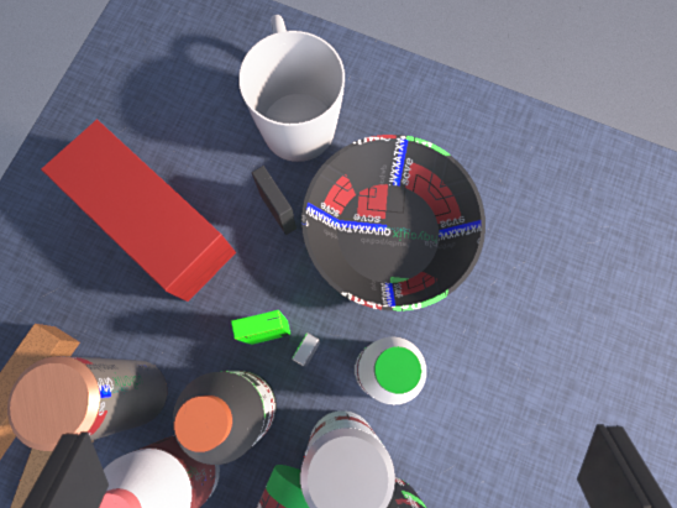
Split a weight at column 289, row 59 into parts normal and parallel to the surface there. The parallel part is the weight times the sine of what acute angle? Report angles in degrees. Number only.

85

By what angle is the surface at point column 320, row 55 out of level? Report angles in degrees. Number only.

86

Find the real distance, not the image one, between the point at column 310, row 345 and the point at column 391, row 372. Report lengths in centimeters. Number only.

7.6

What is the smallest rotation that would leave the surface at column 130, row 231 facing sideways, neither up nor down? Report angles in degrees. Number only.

90

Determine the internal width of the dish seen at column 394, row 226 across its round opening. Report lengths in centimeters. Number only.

14.1

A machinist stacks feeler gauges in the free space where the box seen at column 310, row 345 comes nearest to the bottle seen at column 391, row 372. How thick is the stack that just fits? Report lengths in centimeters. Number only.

3.4

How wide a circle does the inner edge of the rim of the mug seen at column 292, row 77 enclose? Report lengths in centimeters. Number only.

7.9

